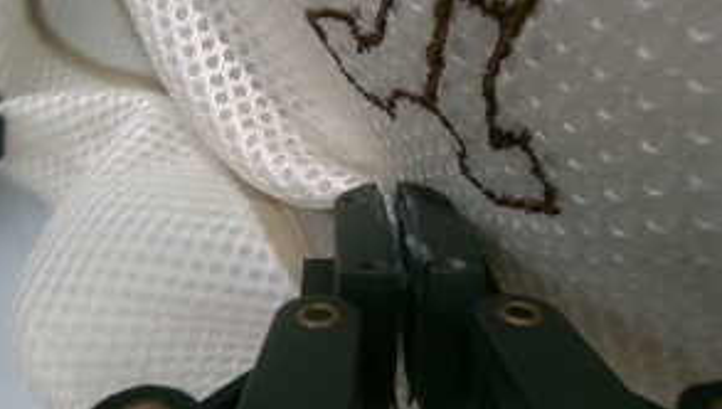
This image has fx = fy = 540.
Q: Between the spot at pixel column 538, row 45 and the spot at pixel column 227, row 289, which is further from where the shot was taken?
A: spot at pixel column 227, row 289
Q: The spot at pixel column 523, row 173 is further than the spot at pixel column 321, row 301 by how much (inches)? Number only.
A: 0.9
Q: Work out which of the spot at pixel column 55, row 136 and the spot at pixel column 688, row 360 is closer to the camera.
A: spot at pixel column 688, row 360
